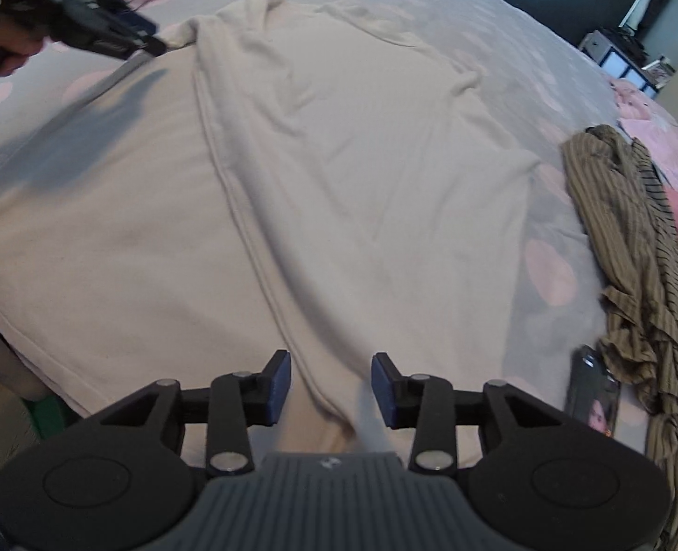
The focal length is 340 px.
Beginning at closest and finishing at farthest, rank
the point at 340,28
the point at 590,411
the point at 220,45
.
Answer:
the point at 590,411
the point at 220,45
the point at 340,28

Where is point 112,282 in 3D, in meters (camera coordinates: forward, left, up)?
(0.186, 0.141, -0.004)

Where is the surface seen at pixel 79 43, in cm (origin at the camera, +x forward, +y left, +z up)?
(15.5, 18.5, 16.7)

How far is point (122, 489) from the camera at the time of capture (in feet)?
0.131

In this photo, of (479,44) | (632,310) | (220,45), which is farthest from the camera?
(479,44)

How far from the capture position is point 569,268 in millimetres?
294

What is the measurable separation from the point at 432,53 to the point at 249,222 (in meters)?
0.401

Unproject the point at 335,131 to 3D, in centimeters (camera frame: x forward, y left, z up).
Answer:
(28.7, 0.3, 12.6)

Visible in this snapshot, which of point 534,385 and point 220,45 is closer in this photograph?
point 534,385

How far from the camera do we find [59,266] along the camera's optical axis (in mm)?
180

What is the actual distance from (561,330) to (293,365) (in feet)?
0.747

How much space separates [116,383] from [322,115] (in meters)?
0.268

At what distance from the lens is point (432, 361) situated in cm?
21.0

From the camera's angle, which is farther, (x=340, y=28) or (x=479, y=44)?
(x=479, y=44)

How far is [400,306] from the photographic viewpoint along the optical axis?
22.3 centimetres

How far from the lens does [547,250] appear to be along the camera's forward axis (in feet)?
0.973

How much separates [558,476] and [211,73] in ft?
1.249

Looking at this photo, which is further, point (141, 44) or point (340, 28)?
point (340, 28)

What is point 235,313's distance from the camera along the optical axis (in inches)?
7.78

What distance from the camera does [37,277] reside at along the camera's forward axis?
17.2cm

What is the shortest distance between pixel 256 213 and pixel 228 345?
3.64 inches

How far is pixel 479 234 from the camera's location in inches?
10.57

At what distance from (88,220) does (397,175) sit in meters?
0.243
